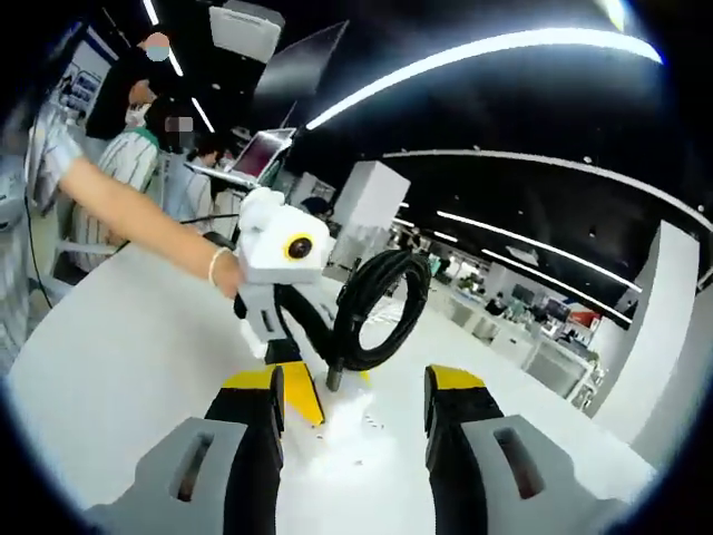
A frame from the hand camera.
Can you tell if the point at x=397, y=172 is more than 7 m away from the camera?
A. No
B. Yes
A
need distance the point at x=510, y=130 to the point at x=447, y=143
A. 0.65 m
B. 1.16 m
B
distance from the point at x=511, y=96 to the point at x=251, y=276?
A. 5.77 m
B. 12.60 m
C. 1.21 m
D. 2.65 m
D
